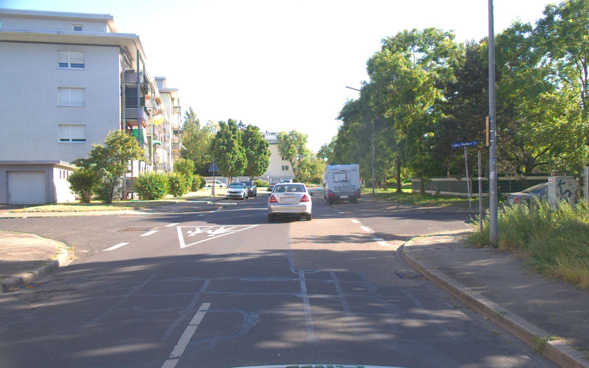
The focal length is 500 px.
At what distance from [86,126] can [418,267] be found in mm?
35567

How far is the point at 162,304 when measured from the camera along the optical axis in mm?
6506

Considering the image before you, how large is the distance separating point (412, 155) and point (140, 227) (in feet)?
63.2

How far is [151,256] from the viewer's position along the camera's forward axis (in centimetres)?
1097

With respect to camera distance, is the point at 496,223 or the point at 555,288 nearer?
the point at 555,288

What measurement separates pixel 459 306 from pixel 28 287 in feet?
22.8

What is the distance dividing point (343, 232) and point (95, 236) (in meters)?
7.75

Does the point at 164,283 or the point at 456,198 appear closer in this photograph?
the point at 164,283

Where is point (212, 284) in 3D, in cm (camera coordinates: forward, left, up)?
(756, 132, -150)

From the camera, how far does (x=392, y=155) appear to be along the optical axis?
127 ft

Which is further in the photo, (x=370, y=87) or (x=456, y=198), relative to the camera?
(x=370, y=87)

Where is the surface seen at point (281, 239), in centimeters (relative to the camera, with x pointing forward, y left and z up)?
(1323, 47, -148)

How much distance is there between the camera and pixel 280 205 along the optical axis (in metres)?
18.0

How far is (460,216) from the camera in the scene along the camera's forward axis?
2011 centimetres

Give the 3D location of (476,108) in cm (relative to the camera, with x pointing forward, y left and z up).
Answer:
(2487, -888, 350)

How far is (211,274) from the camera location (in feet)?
27.4

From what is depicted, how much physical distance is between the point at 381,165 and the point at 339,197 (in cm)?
989

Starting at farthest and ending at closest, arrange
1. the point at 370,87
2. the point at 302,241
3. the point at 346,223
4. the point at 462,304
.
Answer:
the point at 370,87, the point at 346,223, the point at 302,241, the point at 462,304

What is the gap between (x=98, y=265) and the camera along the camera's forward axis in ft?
32.7

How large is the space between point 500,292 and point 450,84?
23492 millimetres

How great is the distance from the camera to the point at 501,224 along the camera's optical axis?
11.9 m

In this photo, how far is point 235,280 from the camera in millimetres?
7891

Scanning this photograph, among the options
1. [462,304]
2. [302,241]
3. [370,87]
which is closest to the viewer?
[462,304]
